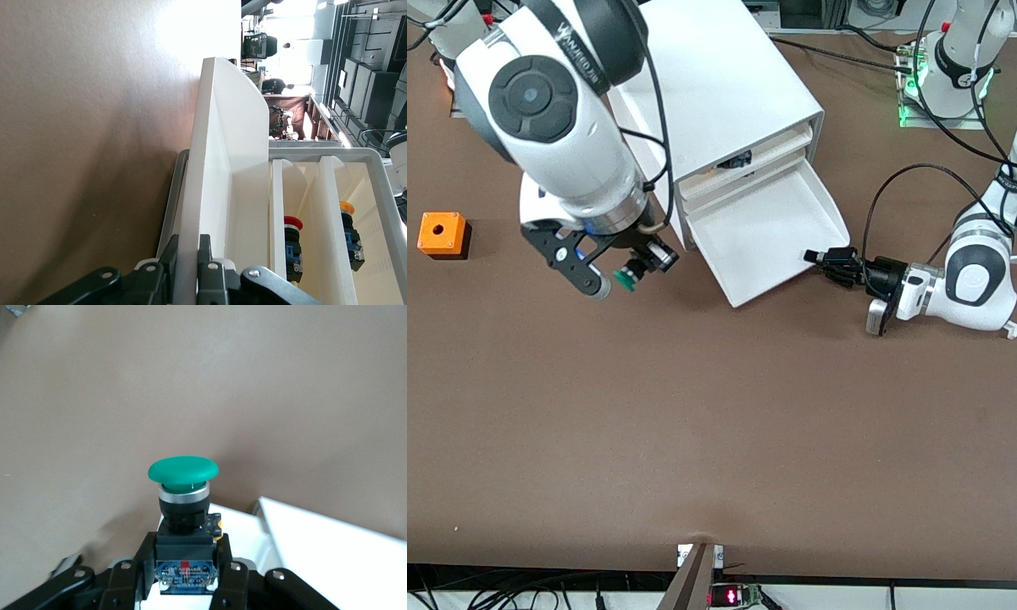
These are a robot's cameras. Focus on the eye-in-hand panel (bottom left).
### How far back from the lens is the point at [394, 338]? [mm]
About 421 mm.

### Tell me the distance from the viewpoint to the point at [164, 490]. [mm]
About 135 mm.

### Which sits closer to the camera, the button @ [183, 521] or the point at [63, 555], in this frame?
The button @ [183, 521].

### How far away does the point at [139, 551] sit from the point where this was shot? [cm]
About 13.4 cm.

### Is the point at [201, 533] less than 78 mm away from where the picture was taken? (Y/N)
N.

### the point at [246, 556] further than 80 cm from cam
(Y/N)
N.

